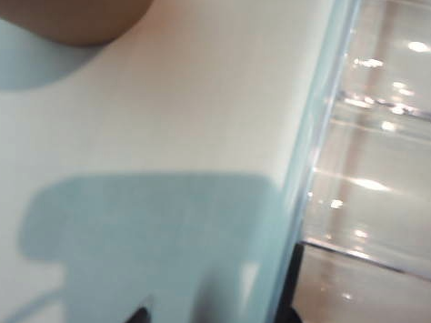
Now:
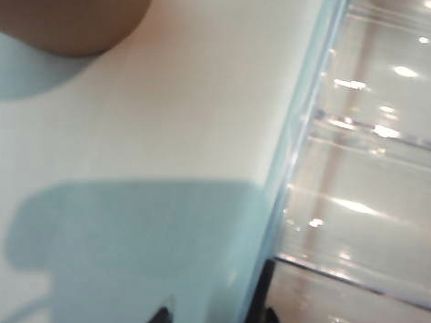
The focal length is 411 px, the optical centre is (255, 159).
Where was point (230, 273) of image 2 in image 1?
[255, 261]
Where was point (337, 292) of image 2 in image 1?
[366, 276]
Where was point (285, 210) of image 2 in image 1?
[310, 194]
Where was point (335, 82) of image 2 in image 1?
[356, 62]
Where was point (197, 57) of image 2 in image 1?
[212, 41]
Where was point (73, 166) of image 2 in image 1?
[87, 157]
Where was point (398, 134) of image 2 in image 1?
[423, 113]
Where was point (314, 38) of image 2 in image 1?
[332, 17]
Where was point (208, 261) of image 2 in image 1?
[232, 249]
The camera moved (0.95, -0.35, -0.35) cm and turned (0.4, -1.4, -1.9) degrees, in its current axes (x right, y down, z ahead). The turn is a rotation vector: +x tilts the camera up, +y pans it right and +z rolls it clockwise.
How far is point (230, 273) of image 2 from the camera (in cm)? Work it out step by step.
Same point in image 1: (255, 261)
Lens distortion: small
Without the rotation = (255, 261) rotated by (-0.4, 1.4, 1.9) degrees = (262, 264)
Disparity in x = 262 - 230 = 32 px
Pixels from centre = 262 - 255 = 7 px
Depth = (focal length * move right - pixels from centre * move ahead) / disparity = (411 * 0.95 - 7 * (-0.35)) / 32 = (390.45 - (-2.45)) / 32 = 392.9 / 32 = 12.3 cm
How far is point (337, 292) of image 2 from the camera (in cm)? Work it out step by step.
Same point in image 1: (366, 276)
Lens distortion: small
Without the rotation = (366, 276) rotated by (-0.4, 1.4, 1.9) degrees = (373, 284)
Disparity in x = 373 - 337 = 36 px
Pixels from centre = 373 - 255 = 118 px
Depth = (focal length * move right - pixels from centre * move ahead) / disparity = (411 * 0.95 - 118 * (-0.35)) / 36 = (390.45 - (-41.3)) / 36 = 431.75 / 36 = 12.0 cm
